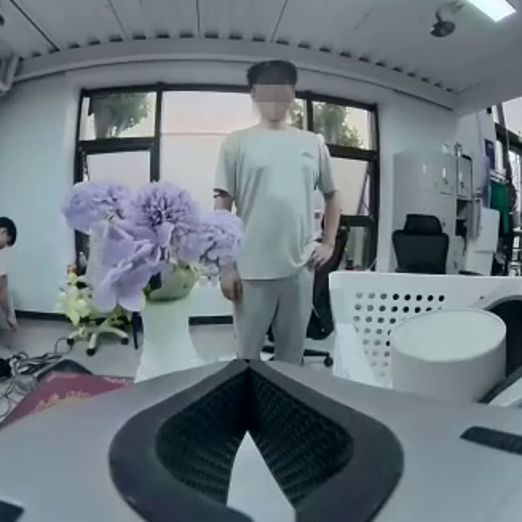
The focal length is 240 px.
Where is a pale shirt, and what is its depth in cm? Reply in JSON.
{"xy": [270, 170], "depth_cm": 90.1}
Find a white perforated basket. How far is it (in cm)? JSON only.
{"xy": [369, 304], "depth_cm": 28.2}
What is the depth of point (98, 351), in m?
1.679
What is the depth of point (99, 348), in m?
1.733
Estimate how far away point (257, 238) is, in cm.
92.3
